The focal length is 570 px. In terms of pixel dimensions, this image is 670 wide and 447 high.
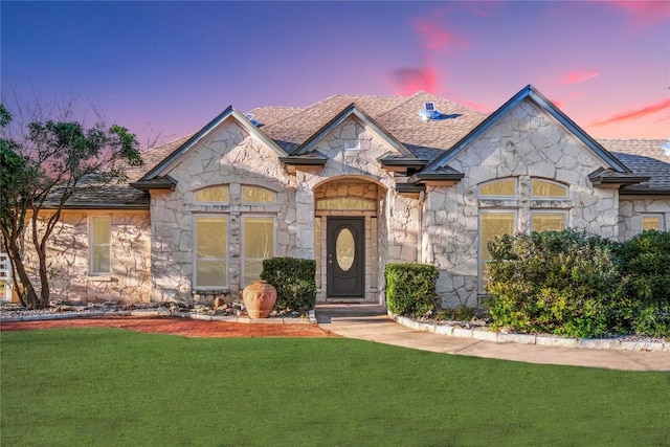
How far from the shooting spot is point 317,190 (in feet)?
55.9

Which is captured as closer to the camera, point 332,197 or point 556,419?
point 556,419

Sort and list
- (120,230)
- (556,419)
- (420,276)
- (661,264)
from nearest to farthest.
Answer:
(556,419) → (661,264) → (420,276) → (120,230)

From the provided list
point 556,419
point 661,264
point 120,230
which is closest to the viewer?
point 556,419

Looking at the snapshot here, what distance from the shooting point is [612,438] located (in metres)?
5.43

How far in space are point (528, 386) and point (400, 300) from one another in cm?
587

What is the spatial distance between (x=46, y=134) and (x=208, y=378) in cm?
987

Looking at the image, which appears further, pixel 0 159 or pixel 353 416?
pixel 0 159

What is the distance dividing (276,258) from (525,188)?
6.44 metres

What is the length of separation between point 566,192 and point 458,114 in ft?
19.4

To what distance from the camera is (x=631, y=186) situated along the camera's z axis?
51.2 ft

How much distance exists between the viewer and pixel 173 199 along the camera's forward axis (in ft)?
50.6

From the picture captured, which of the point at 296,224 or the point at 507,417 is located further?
the point at 296,224

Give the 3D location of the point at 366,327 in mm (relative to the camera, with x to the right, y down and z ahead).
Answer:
(686, 2226, 12289)

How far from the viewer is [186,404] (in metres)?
6.43

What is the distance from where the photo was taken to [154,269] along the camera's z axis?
15.5 m

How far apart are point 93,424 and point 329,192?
471 inches

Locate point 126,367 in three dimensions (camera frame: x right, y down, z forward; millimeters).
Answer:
(-2960, 2048, 8109)

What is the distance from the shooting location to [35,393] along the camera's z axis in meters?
6.87

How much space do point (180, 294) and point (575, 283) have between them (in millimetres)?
9911

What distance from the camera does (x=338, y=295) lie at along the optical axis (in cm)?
1727

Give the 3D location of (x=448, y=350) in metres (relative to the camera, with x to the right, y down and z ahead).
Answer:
(1.92, 2.14, 9.65)

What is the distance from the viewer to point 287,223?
15656 mm
